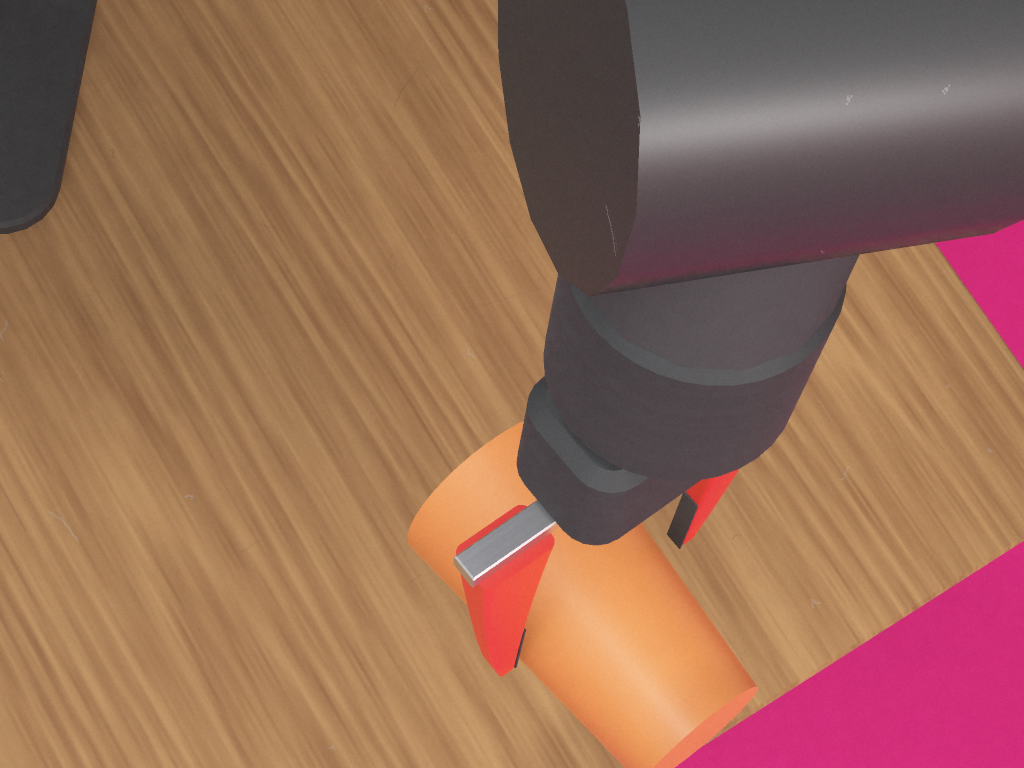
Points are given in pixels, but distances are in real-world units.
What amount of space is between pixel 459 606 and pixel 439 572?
132mm

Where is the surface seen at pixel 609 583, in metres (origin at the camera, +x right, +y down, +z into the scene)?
(0.031, 0.064, 0.565)

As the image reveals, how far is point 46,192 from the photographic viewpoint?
29.28 inches

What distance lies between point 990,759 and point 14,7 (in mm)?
1004

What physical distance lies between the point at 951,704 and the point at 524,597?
3.323 ft

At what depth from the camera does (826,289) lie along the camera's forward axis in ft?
1.20

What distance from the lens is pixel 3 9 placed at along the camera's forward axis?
30.30 inches

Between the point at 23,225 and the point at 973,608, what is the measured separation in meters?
0.97

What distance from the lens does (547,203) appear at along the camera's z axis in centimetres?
34.7

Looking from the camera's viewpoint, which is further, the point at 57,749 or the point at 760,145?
the point at 57,749

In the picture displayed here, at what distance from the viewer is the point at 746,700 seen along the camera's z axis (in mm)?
582

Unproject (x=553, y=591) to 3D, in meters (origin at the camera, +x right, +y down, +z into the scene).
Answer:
(0.013, 0.067, 0.566)

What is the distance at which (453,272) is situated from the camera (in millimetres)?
779

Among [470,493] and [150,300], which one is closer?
[470,493]

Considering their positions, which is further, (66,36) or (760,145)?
(66,36)

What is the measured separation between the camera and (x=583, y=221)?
1.073ft

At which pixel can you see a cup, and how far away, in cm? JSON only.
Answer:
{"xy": [599, 621], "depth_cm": 56.2}

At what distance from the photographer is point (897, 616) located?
763mm
